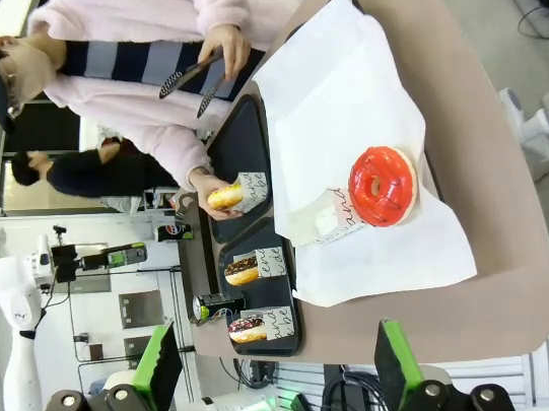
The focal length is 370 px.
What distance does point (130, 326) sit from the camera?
3.225 m

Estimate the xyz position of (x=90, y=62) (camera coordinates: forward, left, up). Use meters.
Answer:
(0.693, 0.391, 0.315)

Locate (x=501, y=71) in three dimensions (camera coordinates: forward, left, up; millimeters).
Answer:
(1082, -804, 484)

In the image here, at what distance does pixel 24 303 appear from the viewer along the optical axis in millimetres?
665

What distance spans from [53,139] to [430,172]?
13.788ft

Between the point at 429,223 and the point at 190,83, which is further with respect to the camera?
the point at 190,83

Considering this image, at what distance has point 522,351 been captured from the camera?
27.8cm

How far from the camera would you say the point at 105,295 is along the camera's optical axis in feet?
10.544

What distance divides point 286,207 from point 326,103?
169 millimetres

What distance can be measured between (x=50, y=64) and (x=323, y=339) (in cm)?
75.9

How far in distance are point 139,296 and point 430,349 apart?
3.382m

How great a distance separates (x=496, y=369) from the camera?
34.4cm

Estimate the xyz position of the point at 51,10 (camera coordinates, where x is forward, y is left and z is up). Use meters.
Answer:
(0.589, 0.451, 0.410)

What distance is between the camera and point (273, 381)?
878mm

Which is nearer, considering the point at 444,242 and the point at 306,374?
the point at 444,242

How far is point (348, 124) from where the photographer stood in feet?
1.500

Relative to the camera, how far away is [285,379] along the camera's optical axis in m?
0.845

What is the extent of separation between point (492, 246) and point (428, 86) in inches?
7.39

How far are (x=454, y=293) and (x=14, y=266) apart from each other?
848 mm

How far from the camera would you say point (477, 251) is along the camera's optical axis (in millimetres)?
332

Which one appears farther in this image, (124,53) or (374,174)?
(124,53)
